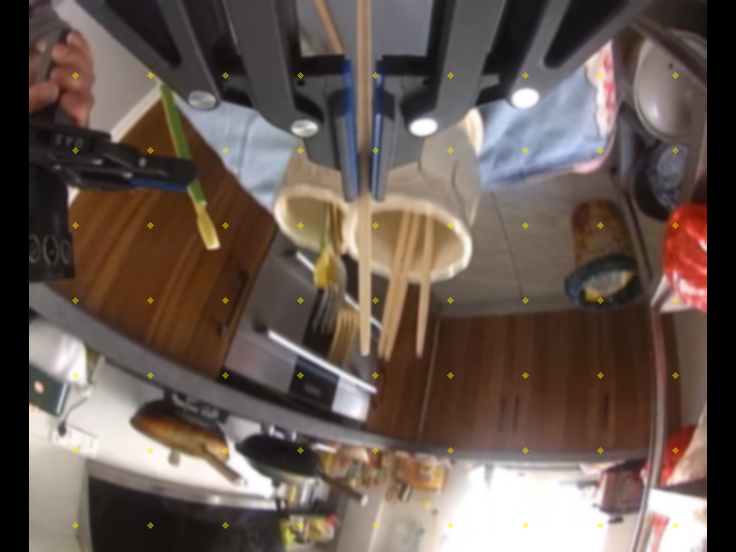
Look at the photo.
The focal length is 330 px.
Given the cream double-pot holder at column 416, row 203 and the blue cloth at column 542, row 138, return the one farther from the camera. The blue cloth
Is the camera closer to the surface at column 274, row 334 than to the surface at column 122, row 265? Nope
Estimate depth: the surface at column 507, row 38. Roughly 56 mm
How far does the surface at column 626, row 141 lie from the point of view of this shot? Roughly 556 mm
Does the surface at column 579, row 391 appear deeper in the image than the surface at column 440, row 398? Nope
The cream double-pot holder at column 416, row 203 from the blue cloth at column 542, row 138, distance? Roughly 174 mm
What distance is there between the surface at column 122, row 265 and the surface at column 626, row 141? Roughly 1106 mm
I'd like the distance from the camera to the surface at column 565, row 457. Roughly 972 mm
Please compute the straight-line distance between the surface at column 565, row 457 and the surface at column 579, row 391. Roughly 284 mm
